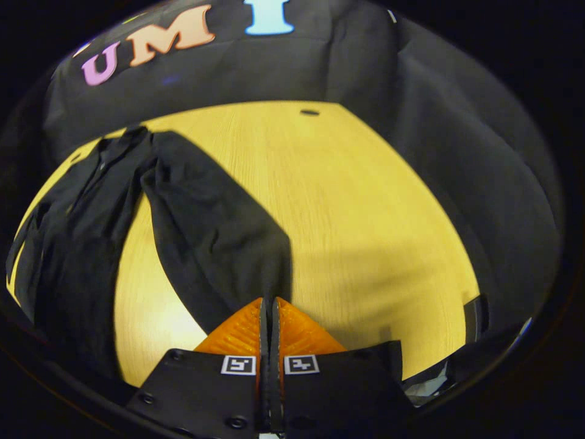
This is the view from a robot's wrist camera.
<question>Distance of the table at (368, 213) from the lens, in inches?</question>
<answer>About 10 in</answer>
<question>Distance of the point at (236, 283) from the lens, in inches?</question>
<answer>About 7 in</answer>
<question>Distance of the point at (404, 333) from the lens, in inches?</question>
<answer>About 6 in</answer>
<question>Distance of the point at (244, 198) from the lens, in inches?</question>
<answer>About 10 in</answer>
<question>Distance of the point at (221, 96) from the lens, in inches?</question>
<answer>About 24 in</answer>
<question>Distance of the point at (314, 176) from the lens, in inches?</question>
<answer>About 12 in</answer>
